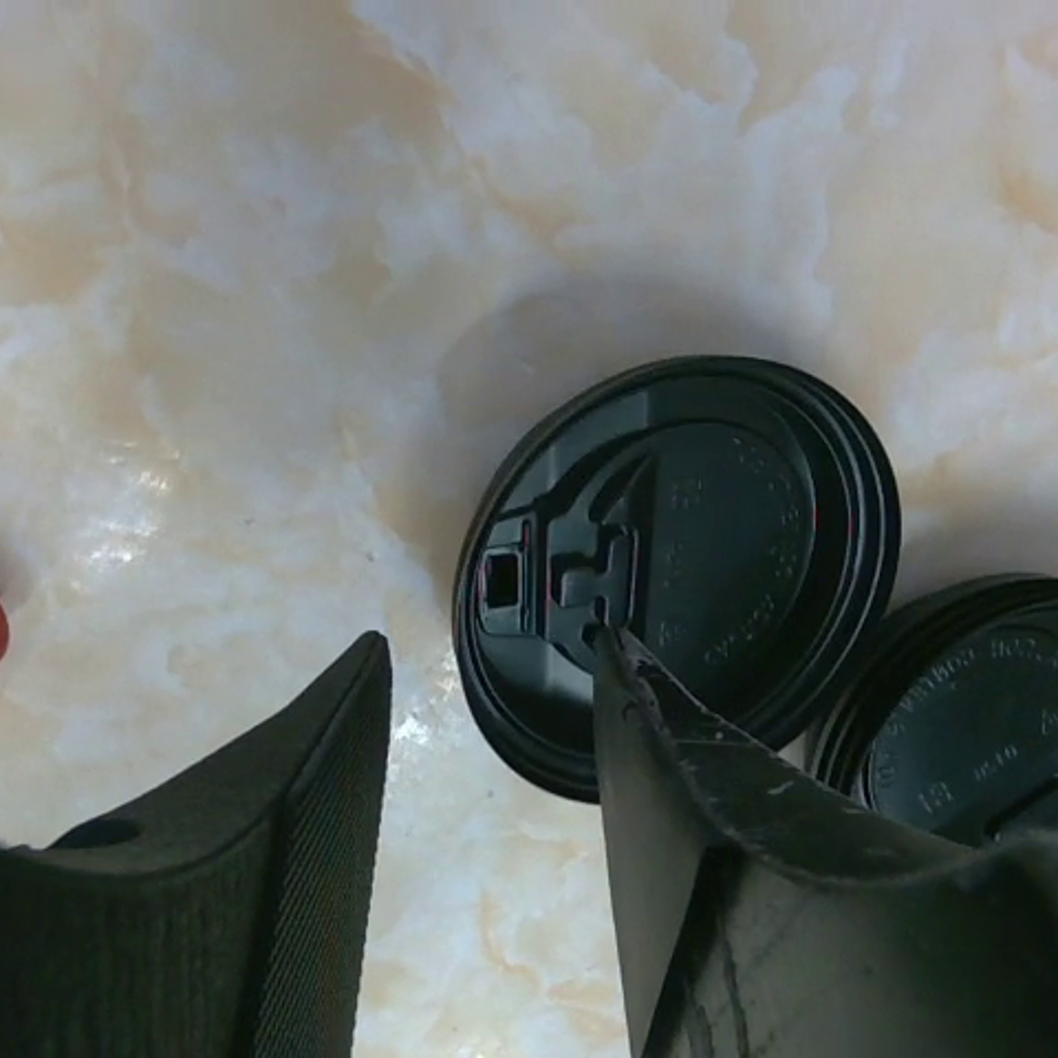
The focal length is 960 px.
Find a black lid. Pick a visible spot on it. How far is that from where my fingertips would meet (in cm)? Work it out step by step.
Where the fingertips would meet: at (491, 653), depth ≈ 14.9 cm
Black lid: at (686, 519), depth ≈ 19.0 cm
Ahead = object depth − fingertip depth = 19.0 − 14.9 = 4.1 cm
Right of the fingertips ≈ 3.9 cm
Down from the fingertips ≈ -2.1 cm
Straight-line distance = √(ahead² + right² + down²) = √(4.1² + 3.9² + (-2.1)²) = 6.0 cm
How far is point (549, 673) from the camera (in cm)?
19.3
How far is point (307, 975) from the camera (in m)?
0.071
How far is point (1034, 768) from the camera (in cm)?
21.0
